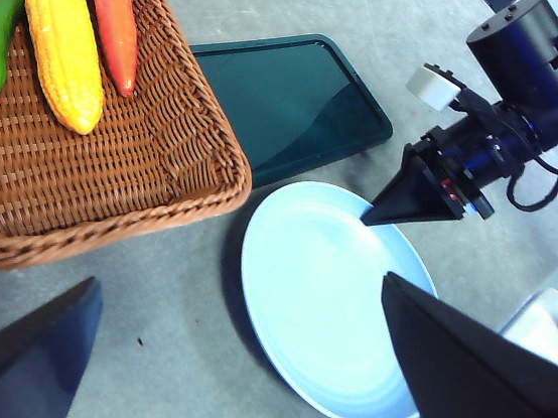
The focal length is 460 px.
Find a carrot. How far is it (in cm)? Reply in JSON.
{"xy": [111, 4], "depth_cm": 38.1}
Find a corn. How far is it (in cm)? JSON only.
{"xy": [64, 50], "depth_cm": 33.2}
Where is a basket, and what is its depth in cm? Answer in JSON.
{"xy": [165, 151], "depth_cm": 37.3}
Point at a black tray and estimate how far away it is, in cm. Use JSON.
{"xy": [291, 101], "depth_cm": 49.8}
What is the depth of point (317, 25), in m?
0.609
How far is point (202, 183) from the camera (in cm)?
35.1
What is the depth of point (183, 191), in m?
0.359
